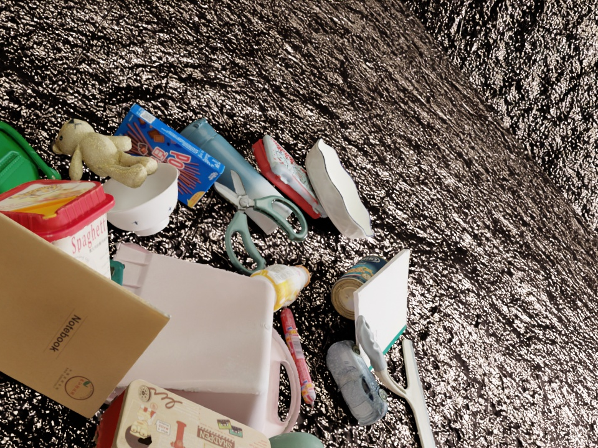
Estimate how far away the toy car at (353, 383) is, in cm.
80.8
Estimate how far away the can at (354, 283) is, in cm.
95.0
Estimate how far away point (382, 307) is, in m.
0.904
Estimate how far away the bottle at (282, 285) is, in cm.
83.4
